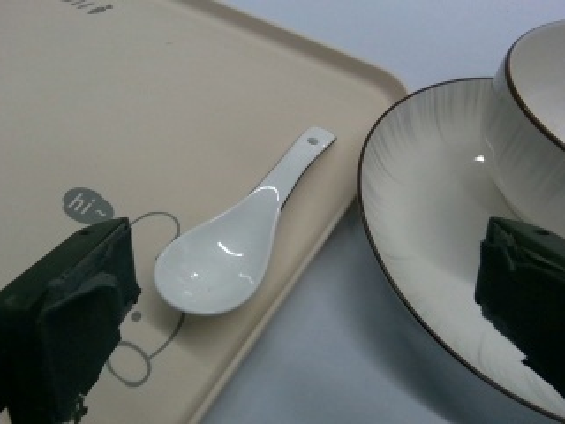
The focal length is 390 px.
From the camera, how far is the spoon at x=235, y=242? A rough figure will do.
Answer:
0.18 m
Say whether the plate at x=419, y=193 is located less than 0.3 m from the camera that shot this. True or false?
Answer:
true
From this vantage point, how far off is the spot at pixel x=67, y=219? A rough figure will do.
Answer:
0.20 m
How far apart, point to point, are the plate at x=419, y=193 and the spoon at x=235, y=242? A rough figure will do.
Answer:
0.10 m
